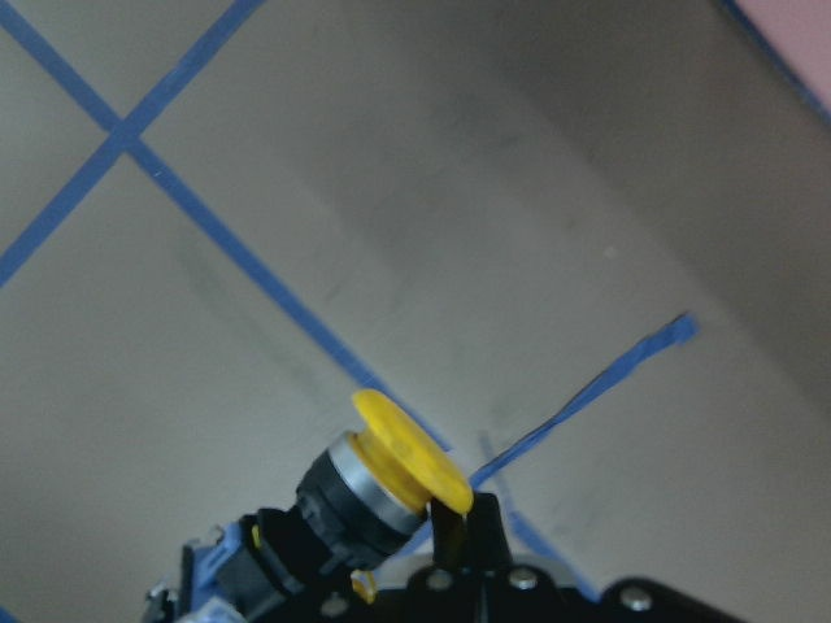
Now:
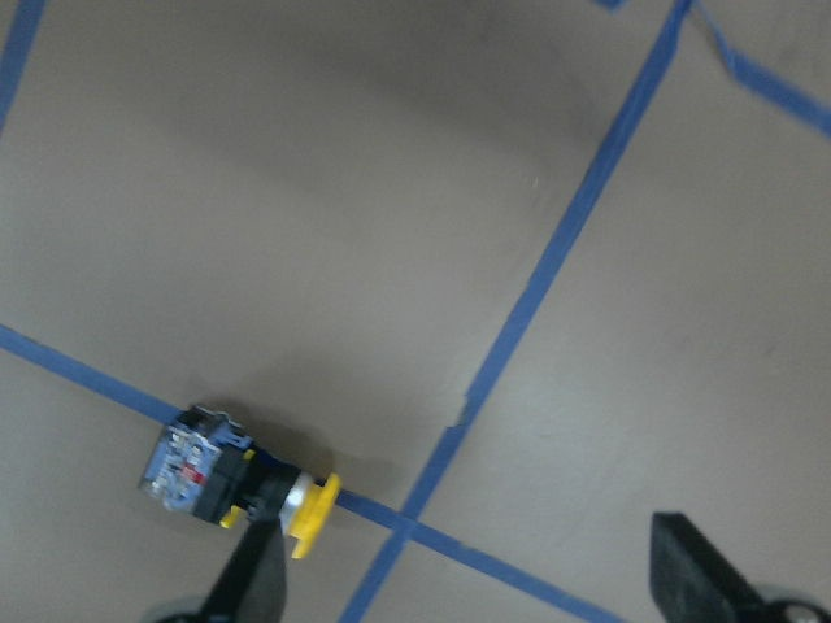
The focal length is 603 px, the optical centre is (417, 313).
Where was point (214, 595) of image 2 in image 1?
on the gripper
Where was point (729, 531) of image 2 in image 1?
out of view
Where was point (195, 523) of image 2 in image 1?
out of view
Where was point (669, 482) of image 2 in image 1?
out of view
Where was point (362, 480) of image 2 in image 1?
out of view
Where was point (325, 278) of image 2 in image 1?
hidden
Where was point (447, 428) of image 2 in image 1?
out of view
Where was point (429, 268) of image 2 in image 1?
hidden
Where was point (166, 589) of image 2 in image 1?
out of view
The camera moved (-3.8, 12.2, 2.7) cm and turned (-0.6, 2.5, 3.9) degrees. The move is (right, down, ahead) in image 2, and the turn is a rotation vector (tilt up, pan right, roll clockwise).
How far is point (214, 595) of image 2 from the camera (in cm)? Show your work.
Match in image 1: it moves with the camera, so can't triangulate
Estimated depth ≈ 11.3 cm
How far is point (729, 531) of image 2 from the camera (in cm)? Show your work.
Match in image 1: out of view, so can't triangulate
Estimated depth ≈ 30.4 cm
